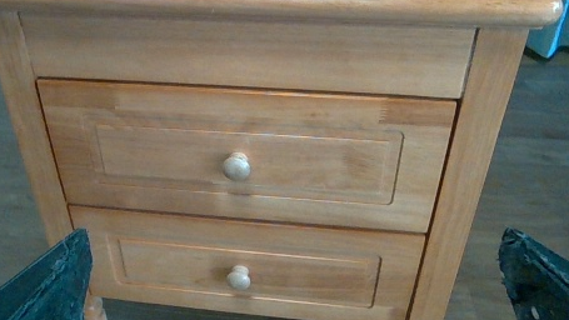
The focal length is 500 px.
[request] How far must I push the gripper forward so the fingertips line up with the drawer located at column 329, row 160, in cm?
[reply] 30.2 cm
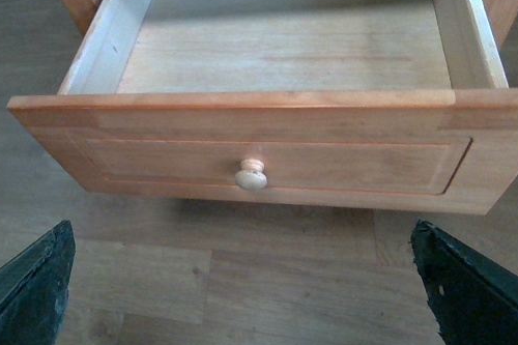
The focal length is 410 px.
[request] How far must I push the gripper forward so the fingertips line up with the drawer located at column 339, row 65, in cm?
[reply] 32.4 cm
